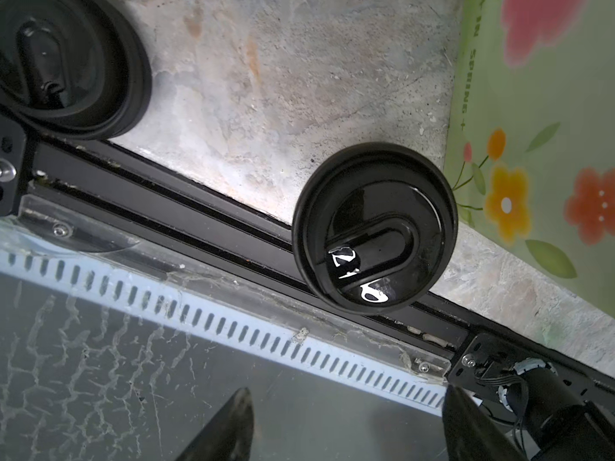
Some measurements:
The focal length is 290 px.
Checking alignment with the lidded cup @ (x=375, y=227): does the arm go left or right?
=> Right, judging by the image.
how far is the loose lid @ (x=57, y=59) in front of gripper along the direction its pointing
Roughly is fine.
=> Looks like 14 centimeters.
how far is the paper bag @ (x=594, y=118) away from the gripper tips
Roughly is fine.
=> Distance is 14 centimeters.
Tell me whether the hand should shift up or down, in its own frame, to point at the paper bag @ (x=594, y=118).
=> It's up in the gripper's frame.
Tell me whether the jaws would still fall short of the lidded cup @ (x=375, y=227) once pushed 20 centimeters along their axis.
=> no
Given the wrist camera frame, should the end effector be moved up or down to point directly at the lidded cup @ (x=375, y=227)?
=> Move the hand up.
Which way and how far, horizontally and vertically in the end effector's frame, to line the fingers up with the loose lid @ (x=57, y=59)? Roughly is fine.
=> Go 17 centimeters left and 10 centimeters up.
